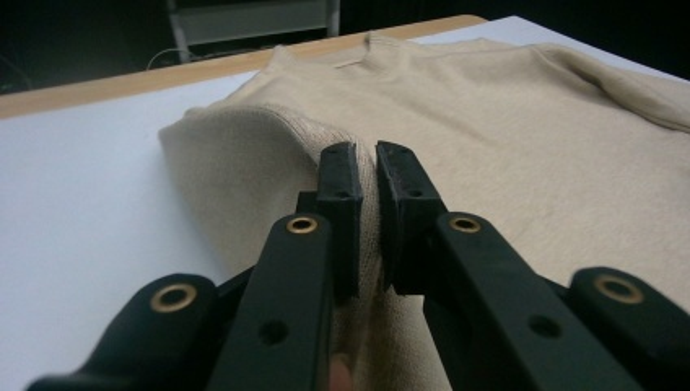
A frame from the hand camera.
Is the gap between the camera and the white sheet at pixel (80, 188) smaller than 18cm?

No

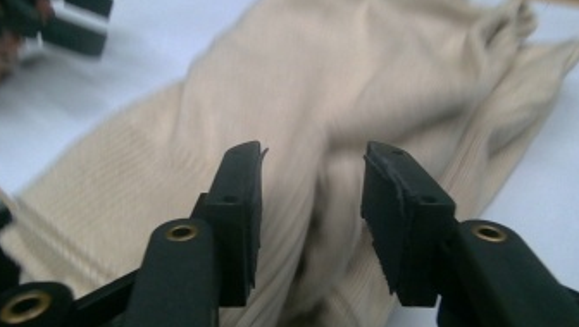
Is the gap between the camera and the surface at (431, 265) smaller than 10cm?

Yes

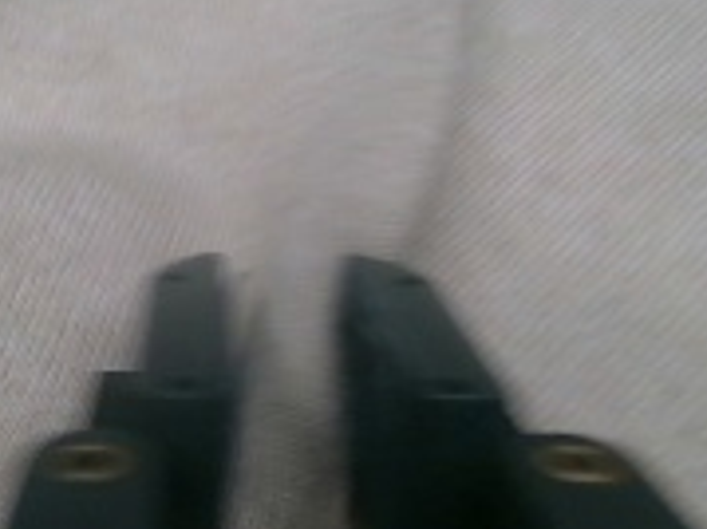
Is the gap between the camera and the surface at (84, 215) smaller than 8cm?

No

